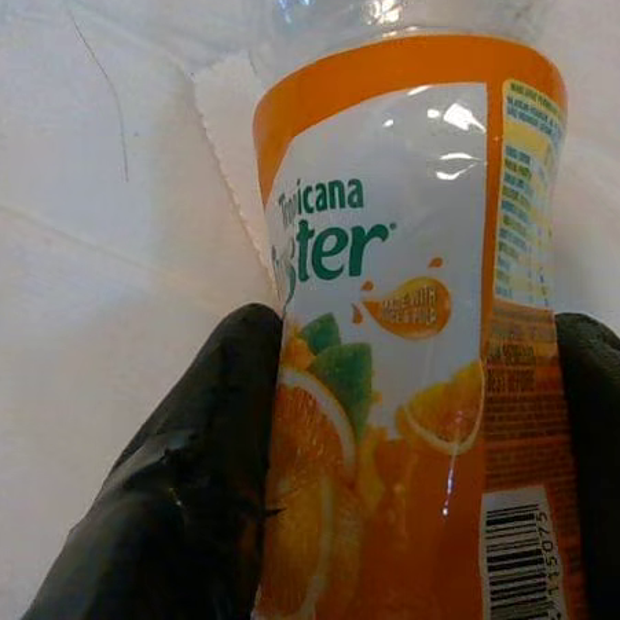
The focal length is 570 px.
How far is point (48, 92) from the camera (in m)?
0.120
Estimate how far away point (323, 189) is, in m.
0.080
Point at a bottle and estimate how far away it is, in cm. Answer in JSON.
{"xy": [410, 121], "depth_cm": 7.8}
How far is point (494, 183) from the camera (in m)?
0.079
